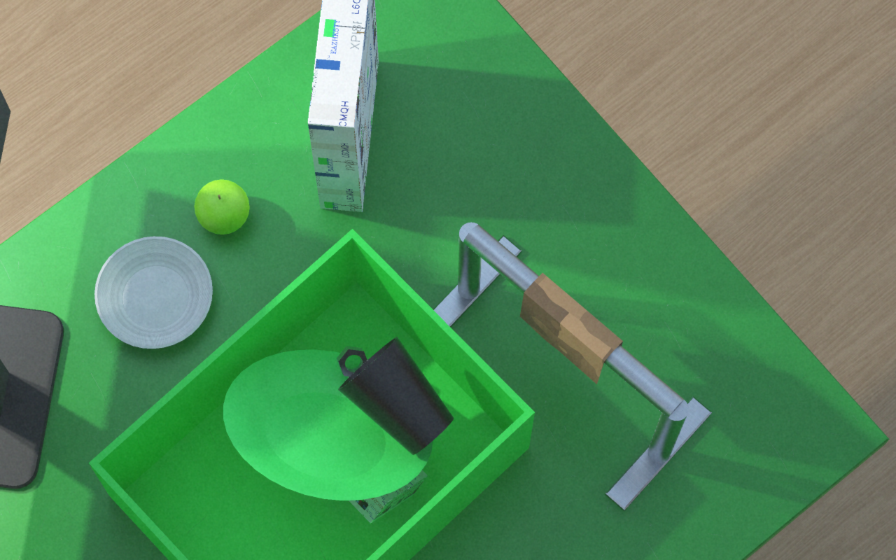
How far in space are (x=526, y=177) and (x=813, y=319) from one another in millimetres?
1063

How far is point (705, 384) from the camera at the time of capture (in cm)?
275.0

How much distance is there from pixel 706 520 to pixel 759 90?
1336mm

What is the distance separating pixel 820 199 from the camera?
12.504 feet

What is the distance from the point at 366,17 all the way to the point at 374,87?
0.26 metres

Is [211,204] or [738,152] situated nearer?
[211,204]

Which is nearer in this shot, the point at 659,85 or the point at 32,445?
the point at 32,445

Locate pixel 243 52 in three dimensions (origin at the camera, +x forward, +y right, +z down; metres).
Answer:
(3.888, -0.347, -0.387)

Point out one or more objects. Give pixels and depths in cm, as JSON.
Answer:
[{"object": "cup", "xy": [398, 397], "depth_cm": 254.4}, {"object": "nut", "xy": [347, 353], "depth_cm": 265.9}]

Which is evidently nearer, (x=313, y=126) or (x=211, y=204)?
(x=313, y=126)

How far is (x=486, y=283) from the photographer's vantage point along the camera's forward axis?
277.5 centimetres

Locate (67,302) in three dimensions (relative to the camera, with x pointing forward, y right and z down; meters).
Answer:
(2.778, -0.462, 0.027)

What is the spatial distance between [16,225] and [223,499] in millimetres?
1230

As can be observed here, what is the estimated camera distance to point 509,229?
2.81 m

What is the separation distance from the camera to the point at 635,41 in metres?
3.90

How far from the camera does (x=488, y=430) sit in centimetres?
272.8

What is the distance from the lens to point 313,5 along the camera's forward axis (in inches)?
154.15

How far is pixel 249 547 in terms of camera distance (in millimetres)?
2684
